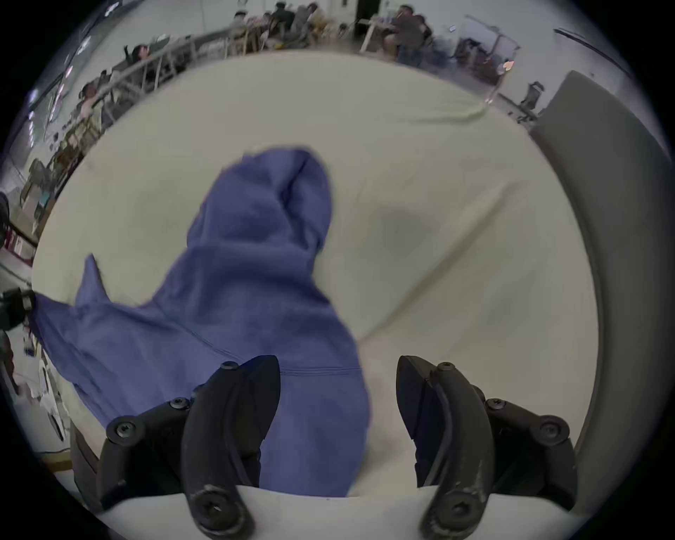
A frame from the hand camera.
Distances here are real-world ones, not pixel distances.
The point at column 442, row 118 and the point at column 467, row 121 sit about 10 centimeters from each other.
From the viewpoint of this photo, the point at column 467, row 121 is 34 centimeters away.
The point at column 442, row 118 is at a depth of 32 centimeters.
